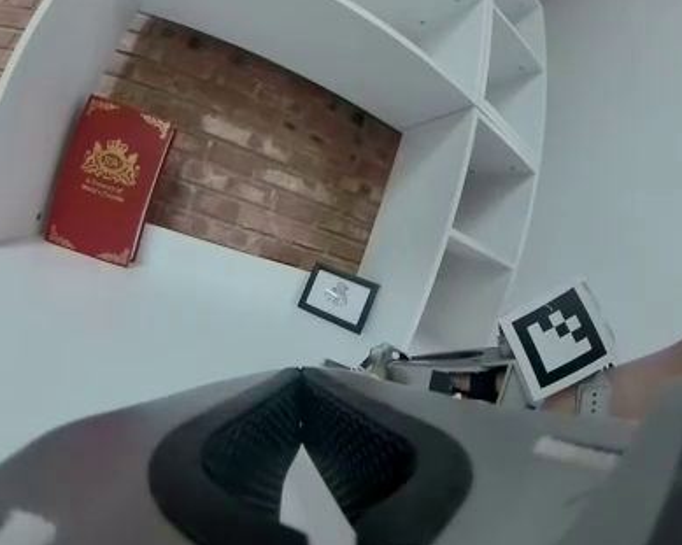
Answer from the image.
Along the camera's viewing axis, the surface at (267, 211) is 24.0 in out.
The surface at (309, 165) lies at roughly 24.7 in from the camera.
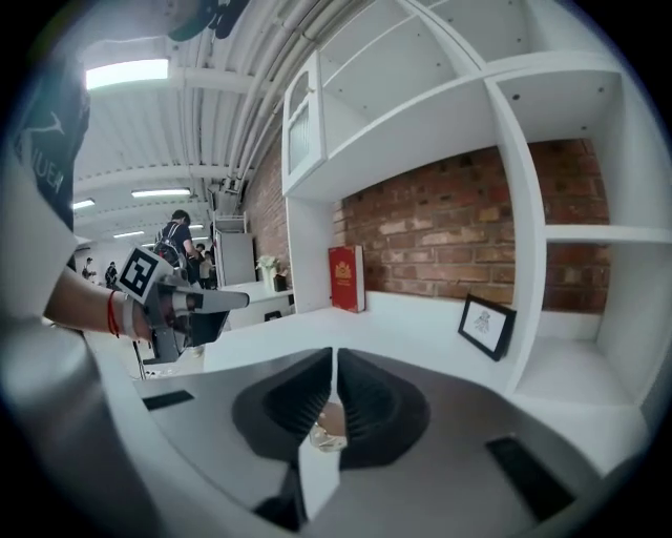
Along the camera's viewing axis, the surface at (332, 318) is 23.5 in out.
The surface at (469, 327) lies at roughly 12.9 in from the camera.
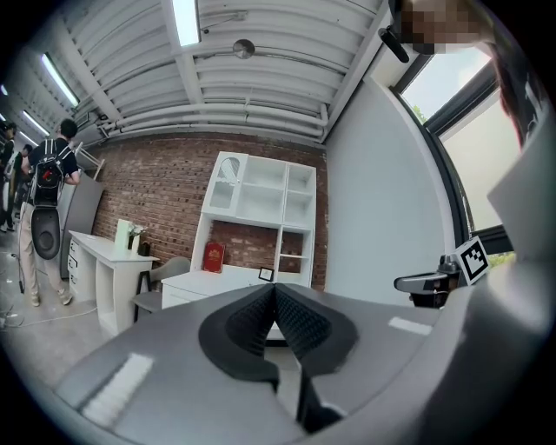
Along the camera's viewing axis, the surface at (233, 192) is 43.7 in out.
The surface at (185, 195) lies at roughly 53.7 in from the camera.
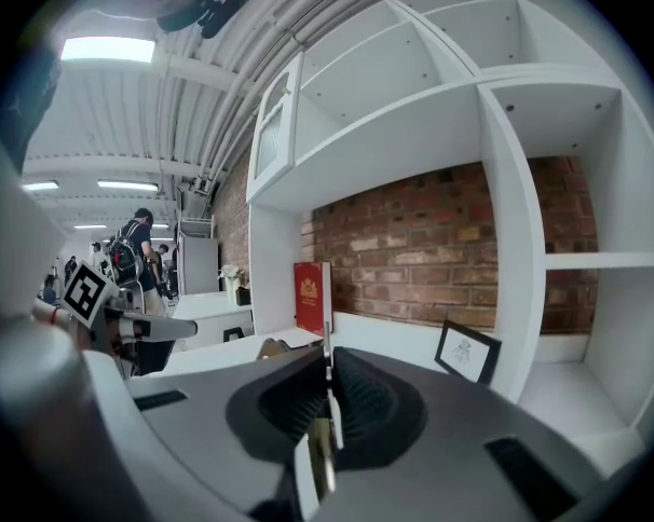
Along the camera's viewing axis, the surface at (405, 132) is 9.6 in out.
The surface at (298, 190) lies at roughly 19.8 in from the camera.
